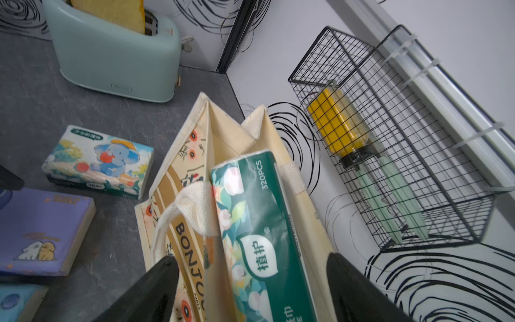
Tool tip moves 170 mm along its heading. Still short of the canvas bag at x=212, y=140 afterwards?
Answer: no
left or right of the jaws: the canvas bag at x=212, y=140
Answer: left
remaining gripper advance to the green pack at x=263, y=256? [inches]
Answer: approximately 0.8 in
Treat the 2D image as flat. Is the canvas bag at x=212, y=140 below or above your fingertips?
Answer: above
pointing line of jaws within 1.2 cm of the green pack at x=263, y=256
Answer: no
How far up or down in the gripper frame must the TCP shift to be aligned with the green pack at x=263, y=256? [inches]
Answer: down 0.9 in
